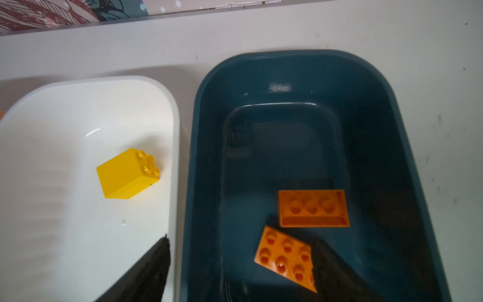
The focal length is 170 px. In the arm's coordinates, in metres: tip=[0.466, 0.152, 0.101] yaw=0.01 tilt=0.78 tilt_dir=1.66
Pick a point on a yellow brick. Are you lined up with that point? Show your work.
Yellow brick: at (125, 174)
Going straight down, the gripper lands at: (247, 229)
Error right in the picture ~ -0.115 m
Error up in the picture ~ 0.047 m
Picture right, in the arm's axes = (cos(yaw), sin(yaw)) = (cos(0.01), sin(0.01)) = (1.000, 0.010)
Picture up, in the arm's axes = (-sin(yaw), cos(yaw)) = (-0.010, 1.000)
Move = error right * picture right + error up * picture up = -0.115 * (1.000, 0.010) + 0.047 * (-0.010, 1.000) = (-0.115, 0.046) m
New position = tip + move = (0.466, 0.152) + (-0.115, 0.046) = (0.351, 0.198) m
Distance to move = sqrt((-0.115)**2 + 0.046**2) = 0.124 m
Lined up (within 0.02 m)? 0.124 >= 0.02, so no
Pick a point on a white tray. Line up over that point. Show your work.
White tray: at (52, 104)
Going straight down, the gripper lands at: (247, 229)
Error right in the picture ~ -0.197 m
Error up in the picture ~ 0.110 m
Picture right, in the arm's axes = (cos(yaw), sin(yaw)) = (cos(0.01), sin(0.01)) = (1.000, 0.010)
Picture up, in the arm's axes = (-sin(yaw), cos(yaw)) = (-0.010, 1.000)
Move = error right * picture right + error up * picture up = -0.197 * (1.000, 0.010) + 0.110 * (-0.010, 1.000) = (-0.198, 0.108) m
New position = tip + move = (0.466, 0.152) + (-0.198, 0.108) = (0.268, 0.260) m
Distance to move = sqrt((-0.198)**2 + 0.108**2) = 0.226 m
Lined up already (within 0.02 m)? 0.226 >= 0.02, so no
